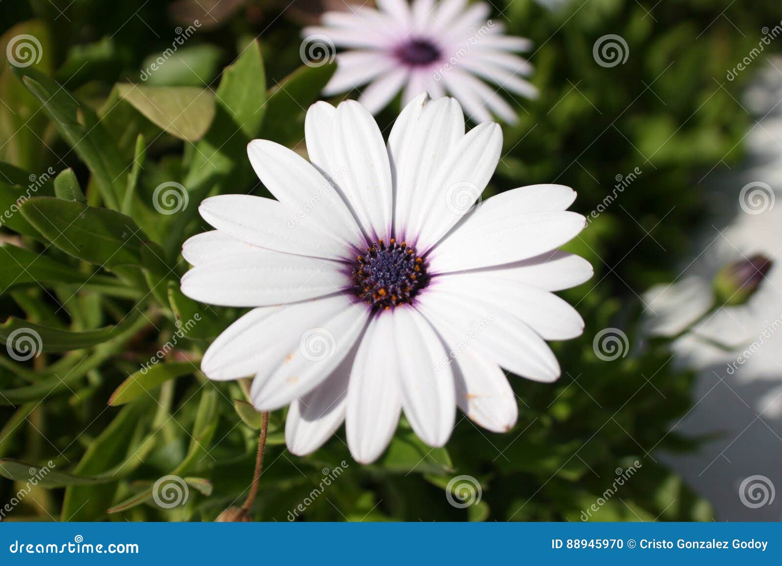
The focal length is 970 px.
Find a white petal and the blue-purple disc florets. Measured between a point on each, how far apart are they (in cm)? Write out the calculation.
White petal: pixel (263, 280), depth ≈ 14.6 cm
Blue-purple disc florets: pixel (389, 275), depth ≈ 16.2 cm
Offset in the image plane ≈ 1.9 cm
Depth offset = 16.2 - 14.6 = 1.6 cm
Distance = sqrt(offset in the image plane^2 + depth offset^2) = sqrt(1.9^2 + 1.6^2) = 2.5 cm
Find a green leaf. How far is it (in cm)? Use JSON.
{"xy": [79, 133], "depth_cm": 17.3}
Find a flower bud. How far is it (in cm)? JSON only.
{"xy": [740, 280], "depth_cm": 19.7}
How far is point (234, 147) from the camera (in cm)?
18.2
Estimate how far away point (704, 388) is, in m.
0.255
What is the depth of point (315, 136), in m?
0.158
